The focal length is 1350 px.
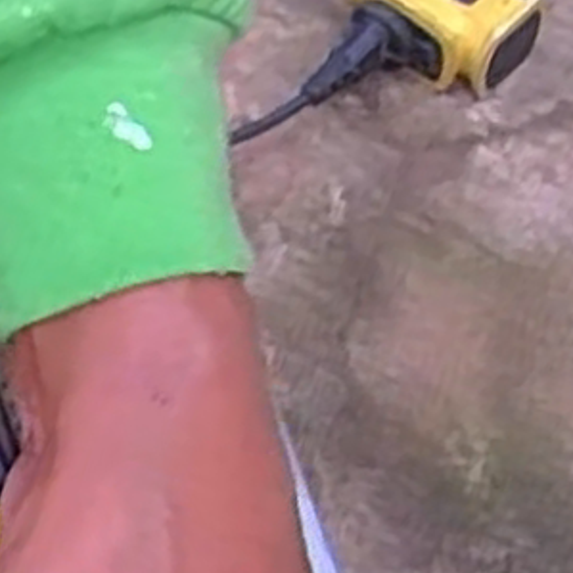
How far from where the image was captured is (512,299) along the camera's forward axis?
59.1 centimetres

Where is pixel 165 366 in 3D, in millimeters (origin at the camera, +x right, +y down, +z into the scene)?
(-18, 12, 206)

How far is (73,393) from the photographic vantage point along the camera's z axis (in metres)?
0.208

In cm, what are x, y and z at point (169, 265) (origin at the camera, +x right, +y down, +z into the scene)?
(-1.8, -0.3, 20.8)

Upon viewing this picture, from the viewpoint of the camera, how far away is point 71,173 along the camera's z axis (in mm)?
211

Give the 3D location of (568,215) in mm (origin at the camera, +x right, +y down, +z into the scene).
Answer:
(128, -32, 613)

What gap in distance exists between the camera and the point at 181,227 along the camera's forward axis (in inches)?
8.25

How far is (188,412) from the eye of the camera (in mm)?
203

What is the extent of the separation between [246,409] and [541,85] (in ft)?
1.528

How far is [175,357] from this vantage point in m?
0.207

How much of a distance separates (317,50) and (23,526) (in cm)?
49.6

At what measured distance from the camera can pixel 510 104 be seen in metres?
0.640

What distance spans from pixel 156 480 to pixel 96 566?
1.5 centimetres

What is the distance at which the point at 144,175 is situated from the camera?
0.211 m

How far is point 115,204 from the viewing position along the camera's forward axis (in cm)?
21.0

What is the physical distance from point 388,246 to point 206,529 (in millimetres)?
418

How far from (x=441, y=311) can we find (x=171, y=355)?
0.391 m
